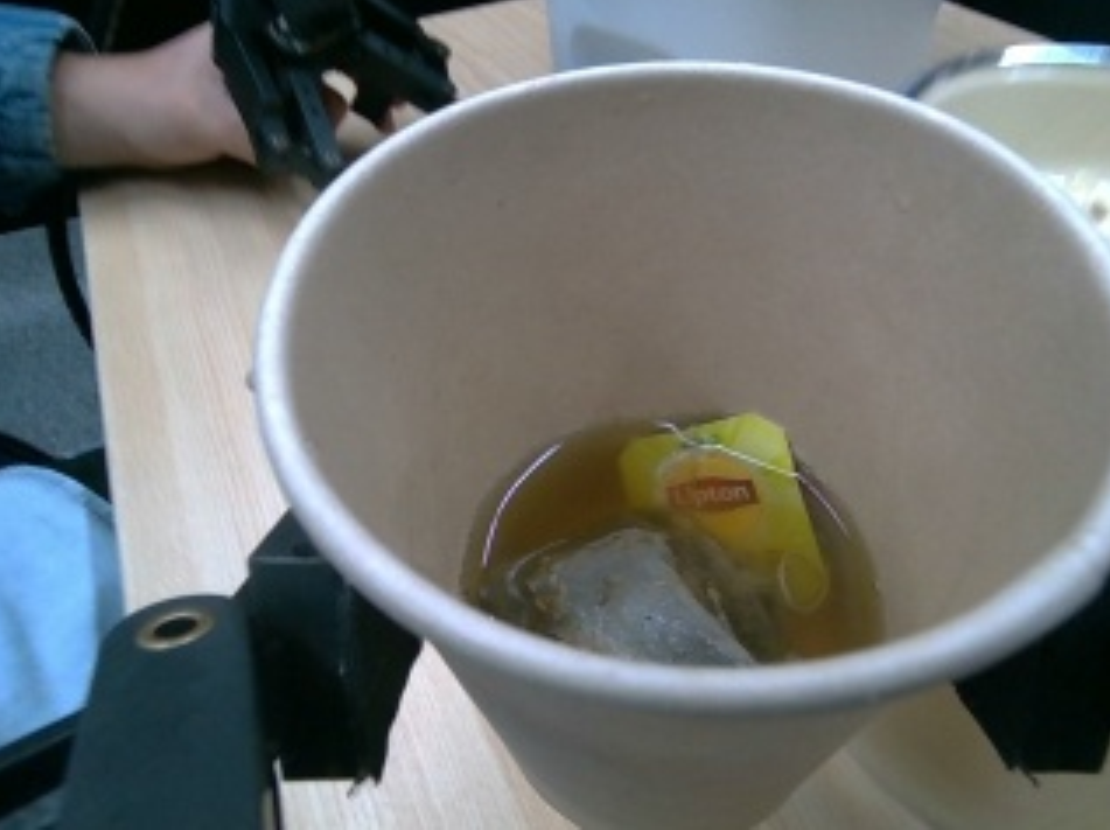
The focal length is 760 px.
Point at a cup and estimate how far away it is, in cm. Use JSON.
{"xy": [849, 33], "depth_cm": 31.6}
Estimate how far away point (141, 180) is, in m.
0.42
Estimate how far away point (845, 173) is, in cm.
8.6
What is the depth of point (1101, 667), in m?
0.07
